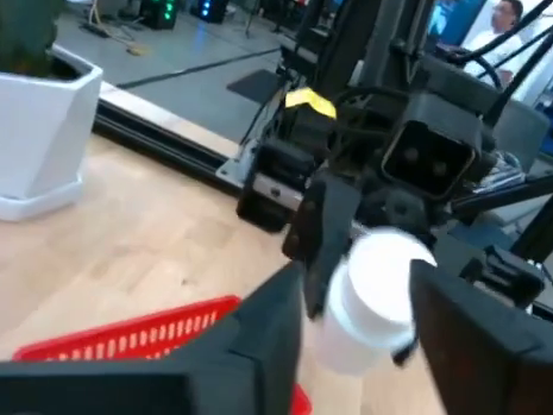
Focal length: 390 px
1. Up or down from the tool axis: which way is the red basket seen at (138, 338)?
down
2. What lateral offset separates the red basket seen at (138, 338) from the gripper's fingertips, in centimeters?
13.7 cm to the left
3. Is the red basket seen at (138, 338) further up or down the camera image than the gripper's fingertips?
down
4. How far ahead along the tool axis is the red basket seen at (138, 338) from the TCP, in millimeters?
126 mm
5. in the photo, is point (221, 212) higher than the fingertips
yes
